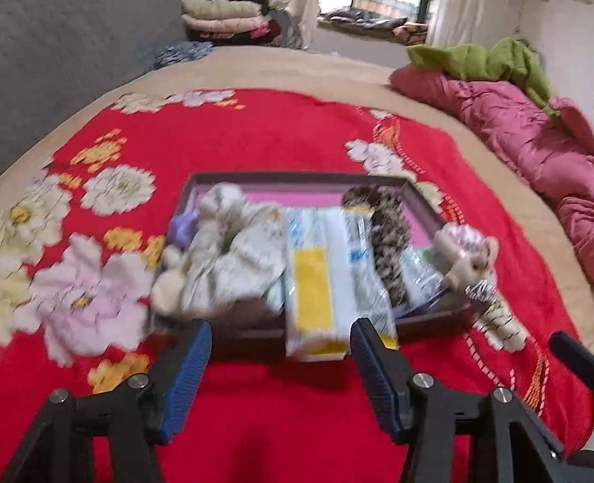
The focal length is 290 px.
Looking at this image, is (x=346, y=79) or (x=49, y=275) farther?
(x=346, y=79)

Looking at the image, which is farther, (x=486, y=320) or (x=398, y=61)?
(x=398, y=61)

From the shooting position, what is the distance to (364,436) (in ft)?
0.564

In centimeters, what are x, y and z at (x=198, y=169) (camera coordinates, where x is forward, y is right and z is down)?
(38.4, -13.9, -10.4)

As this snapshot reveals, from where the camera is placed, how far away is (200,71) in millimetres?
862

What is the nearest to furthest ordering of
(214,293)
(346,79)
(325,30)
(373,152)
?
(214,293), (373,152), (346,79), (325,30)

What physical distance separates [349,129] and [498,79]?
31.23 inches

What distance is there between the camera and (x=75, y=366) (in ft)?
0.502

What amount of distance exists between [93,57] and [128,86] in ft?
0.547

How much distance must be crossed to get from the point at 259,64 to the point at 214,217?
107.2cm

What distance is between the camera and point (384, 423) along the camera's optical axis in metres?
0.069

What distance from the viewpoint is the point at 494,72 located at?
0.749 m

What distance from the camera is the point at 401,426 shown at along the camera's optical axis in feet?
0.201

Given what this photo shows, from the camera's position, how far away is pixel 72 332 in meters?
0.162

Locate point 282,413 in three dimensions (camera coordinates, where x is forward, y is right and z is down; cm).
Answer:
(17.8, -0.9, 12.2)

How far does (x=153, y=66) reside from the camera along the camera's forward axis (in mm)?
987

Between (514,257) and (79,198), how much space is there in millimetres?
613

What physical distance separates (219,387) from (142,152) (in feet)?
1.230

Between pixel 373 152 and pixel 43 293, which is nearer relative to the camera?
pixel 43 293

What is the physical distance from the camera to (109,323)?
19.2 cm

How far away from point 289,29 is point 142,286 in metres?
2.611

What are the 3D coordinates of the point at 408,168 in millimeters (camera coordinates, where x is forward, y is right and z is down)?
(472, 197, -130)

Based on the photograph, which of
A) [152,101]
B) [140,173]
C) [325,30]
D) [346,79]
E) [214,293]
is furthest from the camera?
[325,30]
